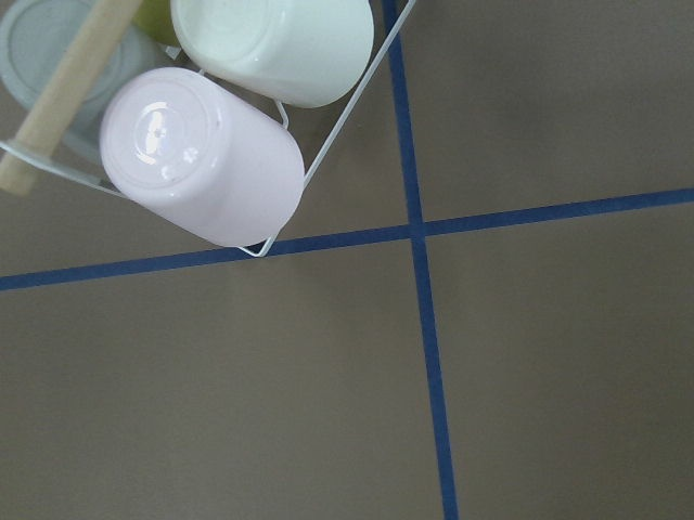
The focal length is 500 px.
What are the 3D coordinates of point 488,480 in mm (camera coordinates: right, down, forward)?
(98, 151, 349)

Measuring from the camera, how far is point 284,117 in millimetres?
355

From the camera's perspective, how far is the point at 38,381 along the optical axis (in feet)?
1.206

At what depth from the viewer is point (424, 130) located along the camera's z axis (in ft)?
1.169

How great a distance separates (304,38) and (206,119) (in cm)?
5.8

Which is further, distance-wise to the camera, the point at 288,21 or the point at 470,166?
the point at 470,166

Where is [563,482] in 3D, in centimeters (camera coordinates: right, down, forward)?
(14.9, 15.2, 34.7)

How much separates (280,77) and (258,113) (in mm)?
23

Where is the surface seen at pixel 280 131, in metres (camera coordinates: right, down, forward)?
(-0.034, -0.067, 0.258)

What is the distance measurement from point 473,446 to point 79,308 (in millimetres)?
298

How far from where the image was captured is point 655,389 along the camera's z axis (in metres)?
0.345

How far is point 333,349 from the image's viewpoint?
14.05 inches

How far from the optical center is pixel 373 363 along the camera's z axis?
0.355m

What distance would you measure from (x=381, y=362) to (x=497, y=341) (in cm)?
8.2

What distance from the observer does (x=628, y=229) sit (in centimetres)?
34.8

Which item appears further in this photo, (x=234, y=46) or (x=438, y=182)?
(x=438, y=182)

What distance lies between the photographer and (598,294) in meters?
0.348

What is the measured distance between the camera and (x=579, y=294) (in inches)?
13.72

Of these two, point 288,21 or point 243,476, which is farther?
point 243,476

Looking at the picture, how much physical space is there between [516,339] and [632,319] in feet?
0.263

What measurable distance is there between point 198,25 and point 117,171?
0.070 metres
